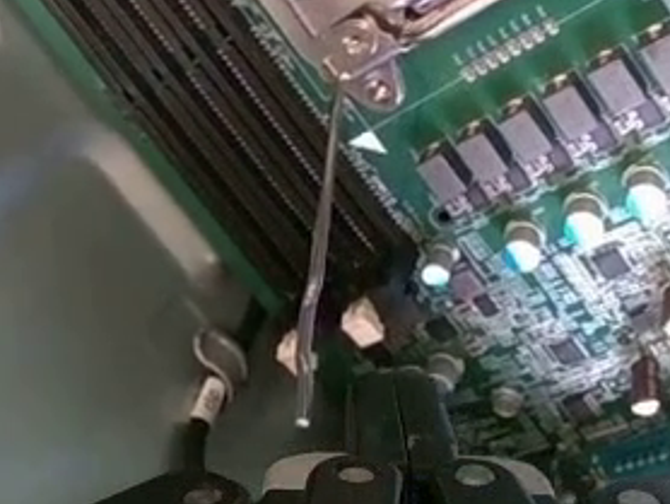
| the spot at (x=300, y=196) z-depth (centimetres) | 22.1 |
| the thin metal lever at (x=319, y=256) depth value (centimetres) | 21.7 |
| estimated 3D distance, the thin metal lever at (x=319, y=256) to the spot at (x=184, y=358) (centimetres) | 4.2 |
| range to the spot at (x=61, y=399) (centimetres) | 19.6 |
